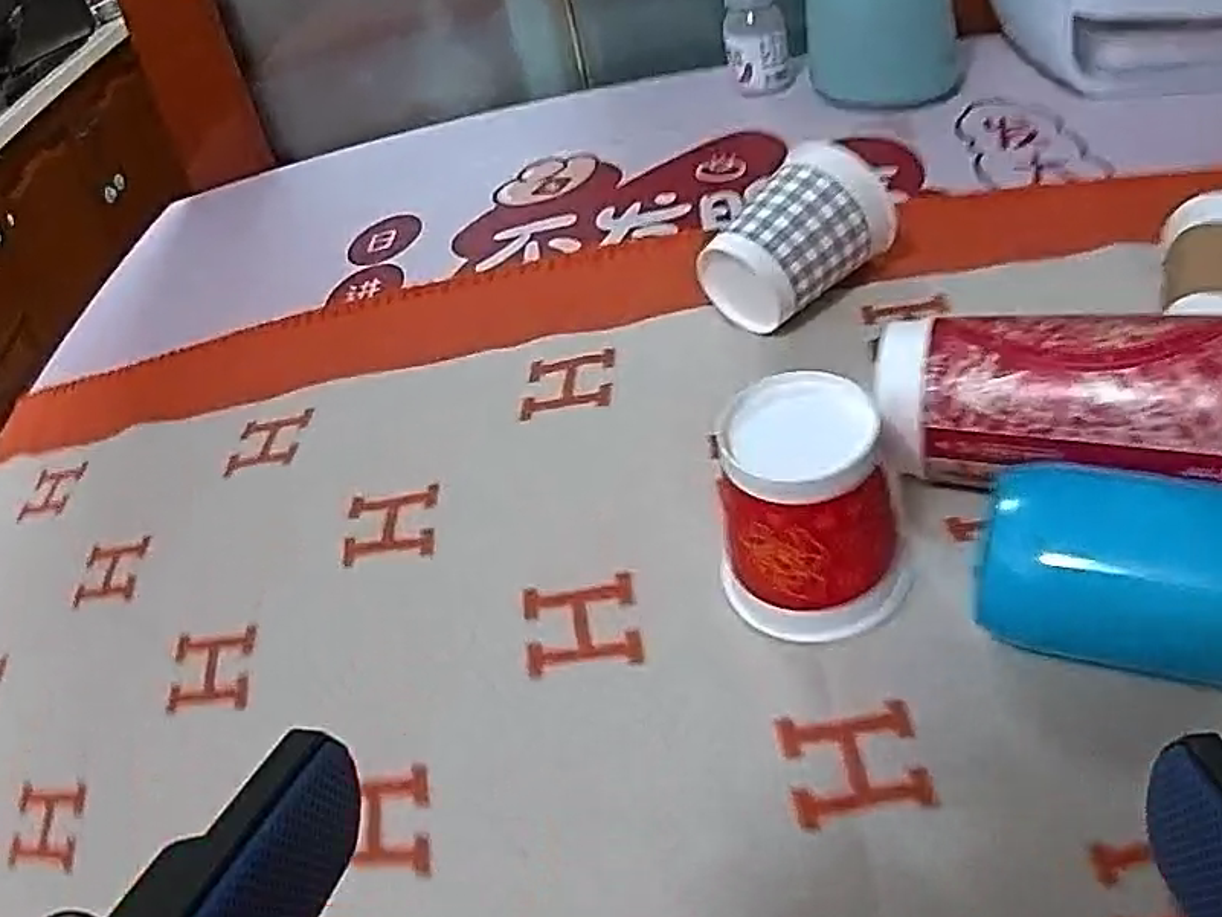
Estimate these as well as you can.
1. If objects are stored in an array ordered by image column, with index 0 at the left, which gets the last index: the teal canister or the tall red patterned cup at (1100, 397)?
The tall red patterned cup
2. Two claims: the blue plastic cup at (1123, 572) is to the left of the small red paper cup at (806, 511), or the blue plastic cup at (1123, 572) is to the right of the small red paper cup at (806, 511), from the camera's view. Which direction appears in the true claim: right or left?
Right
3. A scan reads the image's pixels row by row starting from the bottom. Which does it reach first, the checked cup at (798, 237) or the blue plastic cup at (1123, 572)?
The blue plastic cup
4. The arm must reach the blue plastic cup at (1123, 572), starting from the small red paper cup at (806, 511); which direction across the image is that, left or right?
Right
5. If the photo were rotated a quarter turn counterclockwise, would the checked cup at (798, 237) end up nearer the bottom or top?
Top
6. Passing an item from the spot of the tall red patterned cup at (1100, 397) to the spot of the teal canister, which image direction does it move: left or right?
Left
